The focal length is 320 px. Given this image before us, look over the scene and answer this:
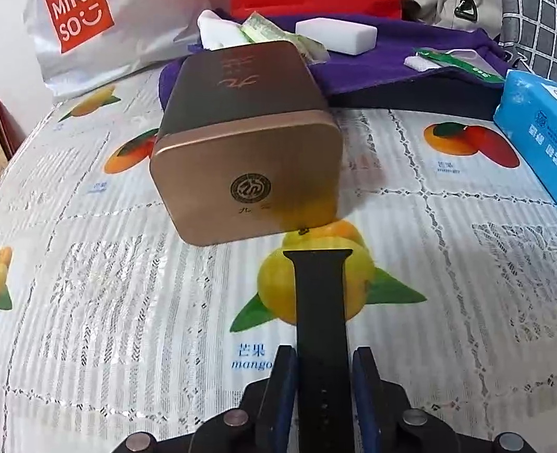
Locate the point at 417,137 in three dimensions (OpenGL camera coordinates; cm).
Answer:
(9.9, 6.9, -21.4)

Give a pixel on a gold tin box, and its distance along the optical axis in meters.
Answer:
(245,158), 0.129 meters

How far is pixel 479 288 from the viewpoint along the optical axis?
13.3 centimetres

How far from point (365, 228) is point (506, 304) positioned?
84 mm

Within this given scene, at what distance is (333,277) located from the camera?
0.143 meters

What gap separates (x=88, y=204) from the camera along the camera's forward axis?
0.656 ft

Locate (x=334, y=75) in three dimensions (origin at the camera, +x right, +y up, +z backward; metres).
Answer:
(0.037, 0.114, -0.219)

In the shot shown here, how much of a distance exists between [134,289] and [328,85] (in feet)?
0.610

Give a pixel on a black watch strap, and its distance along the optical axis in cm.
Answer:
(321, 325), 12.7 cm

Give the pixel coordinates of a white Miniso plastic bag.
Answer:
(84,18)

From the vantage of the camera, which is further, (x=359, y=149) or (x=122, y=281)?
(x=359, y=149)

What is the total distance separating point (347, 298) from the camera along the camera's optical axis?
0.137 metres

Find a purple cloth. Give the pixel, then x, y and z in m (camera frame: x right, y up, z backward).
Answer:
[396, 54], at (0.127, 0.207, -0.319)

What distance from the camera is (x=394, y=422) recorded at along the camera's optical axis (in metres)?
0.067

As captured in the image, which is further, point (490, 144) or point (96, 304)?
point (490, 144)

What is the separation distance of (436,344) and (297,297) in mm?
65

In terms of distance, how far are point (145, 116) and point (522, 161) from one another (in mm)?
325

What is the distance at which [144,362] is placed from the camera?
124mm

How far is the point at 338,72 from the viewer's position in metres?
0.220

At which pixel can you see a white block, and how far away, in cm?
(337, 35), 30.2 cm

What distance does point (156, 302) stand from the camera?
0.144 m

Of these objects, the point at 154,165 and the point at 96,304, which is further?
the point at 96,304
